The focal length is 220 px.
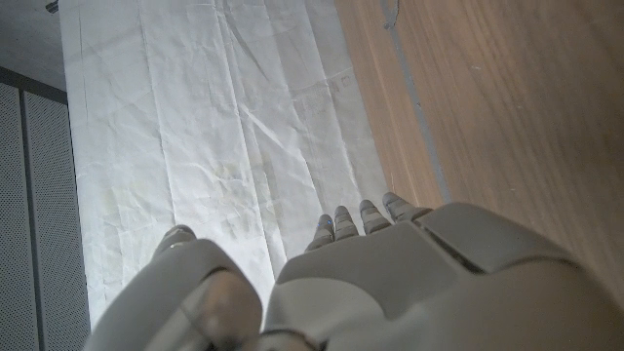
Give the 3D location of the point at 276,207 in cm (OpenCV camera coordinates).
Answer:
(-7.7, 5.9, 53.8)

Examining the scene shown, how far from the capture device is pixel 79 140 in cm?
65.5

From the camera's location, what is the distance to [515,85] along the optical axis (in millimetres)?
129

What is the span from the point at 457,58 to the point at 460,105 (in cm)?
3.5

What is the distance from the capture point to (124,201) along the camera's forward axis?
0.607 metres

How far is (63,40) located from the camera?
2.355 ft

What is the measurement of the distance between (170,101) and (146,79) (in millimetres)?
111

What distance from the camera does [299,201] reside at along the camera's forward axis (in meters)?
0.532

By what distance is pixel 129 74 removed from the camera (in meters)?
0.659

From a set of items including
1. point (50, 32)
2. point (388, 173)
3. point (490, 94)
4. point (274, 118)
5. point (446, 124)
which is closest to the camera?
point (490, 94)

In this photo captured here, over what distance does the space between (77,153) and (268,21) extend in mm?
669

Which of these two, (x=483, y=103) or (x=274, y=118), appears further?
(x=274, y=118)

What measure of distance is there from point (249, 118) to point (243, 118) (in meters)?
0.017

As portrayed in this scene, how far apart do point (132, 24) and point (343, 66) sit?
680 millimetres

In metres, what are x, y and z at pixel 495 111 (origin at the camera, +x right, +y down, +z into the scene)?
(0.129, -0.044, 0.148)

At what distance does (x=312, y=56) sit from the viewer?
57.2 centimetres

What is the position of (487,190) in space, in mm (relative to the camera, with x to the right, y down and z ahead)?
(147, 7, 177)

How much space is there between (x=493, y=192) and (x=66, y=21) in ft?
3.967

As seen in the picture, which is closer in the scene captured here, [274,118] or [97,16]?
[274,118]

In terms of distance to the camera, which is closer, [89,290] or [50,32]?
[89,290]

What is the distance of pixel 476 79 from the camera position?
15.8cm

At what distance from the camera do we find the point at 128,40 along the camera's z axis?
0.676m

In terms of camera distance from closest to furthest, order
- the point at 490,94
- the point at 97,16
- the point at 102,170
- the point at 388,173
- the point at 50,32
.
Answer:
the point at 490,94, the point at 388,173, the point at 102,170, the point at 97,16, the point at 50,32
